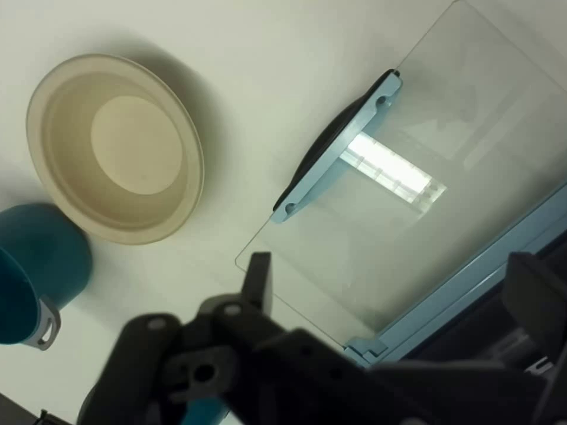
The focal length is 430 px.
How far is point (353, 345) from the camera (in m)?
0.412
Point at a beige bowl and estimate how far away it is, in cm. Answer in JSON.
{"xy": [136, 144], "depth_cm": 38.7}
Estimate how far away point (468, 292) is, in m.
0.318
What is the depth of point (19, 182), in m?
0.434
